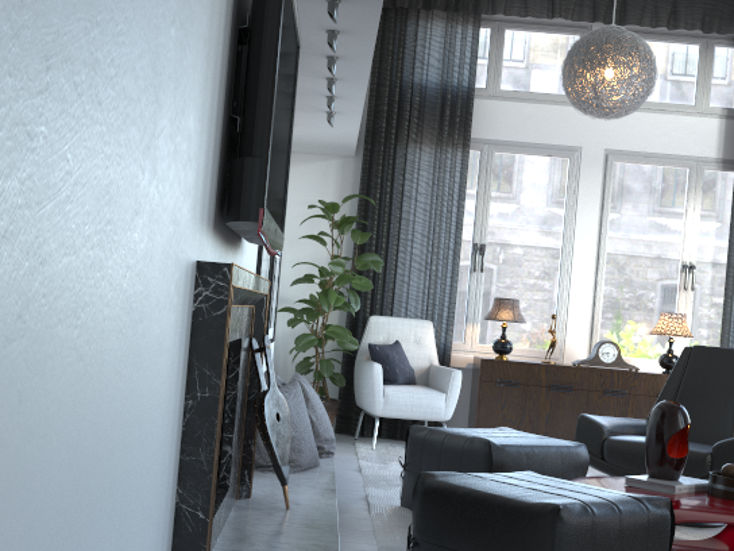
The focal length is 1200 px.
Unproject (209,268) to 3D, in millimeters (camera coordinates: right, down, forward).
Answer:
(-338, -16, 2556)

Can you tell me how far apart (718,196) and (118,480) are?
7163 mm

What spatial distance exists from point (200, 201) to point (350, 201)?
18.7ft

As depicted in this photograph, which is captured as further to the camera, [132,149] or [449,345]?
[449,345]

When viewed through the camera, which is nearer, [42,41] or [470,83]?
[42,41]

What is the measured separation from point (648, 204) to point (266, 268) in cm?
396

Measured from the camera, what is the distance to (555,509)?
3220 mm

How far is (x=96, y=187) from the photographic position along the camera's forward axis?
1414mm

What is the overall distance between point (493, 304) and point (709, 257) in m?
1.59

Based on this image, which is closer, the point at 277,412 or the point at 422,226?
the point at 277,412

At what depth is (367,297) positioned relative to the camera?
8022 millimetres

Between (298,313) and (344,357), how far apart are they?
0.60 meters

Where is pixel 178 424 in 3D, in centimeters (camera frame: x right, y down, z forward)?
(-39, 31, 248)

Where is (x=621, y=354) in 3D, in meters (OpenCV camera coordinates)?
(1.64, 0.51, 7.83)

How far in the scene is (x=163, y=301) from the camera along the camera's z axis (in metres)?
2.09

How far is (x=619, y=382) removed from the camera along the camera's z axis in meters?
7.74

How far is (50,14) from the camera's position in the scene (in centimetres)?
113

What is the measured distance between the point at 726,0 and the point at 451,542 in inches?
228

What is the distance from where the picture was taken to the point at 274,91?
9.28 ft

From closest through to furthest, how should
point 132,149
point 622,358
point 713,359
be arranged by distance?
point 132,149, point 713,359, point 622,358

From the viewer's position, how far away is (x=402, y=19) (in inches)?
319

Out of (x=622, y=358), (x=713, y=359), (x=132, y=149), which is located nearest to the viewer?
(x=132, y=149)

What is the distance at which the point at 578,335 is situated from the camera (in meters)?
8.23
